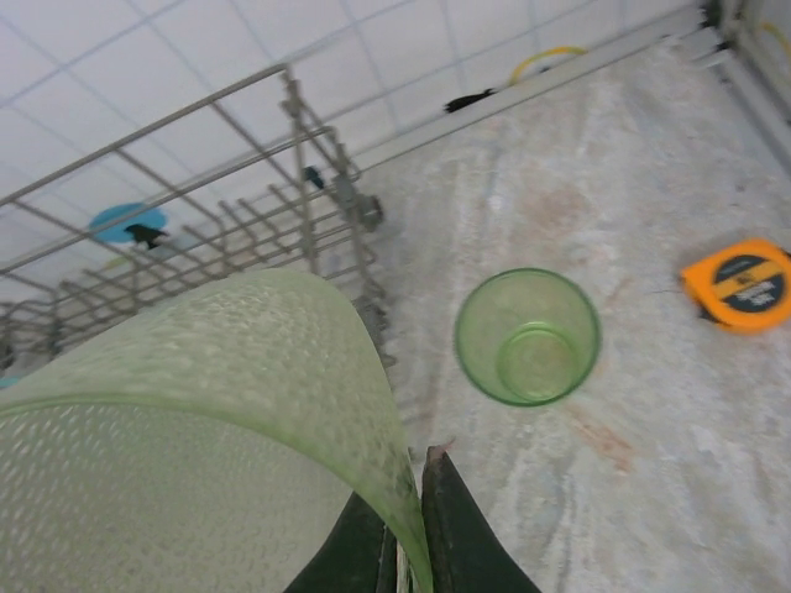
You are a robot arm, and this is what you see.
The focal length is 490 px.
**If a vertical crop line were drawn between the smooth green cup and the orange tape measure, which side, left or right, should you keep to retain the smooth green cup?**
left

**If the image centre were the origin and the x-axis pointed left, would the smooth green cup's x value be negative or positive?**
negative

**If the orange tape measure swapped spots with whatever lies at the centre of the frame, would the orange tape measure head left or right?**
left

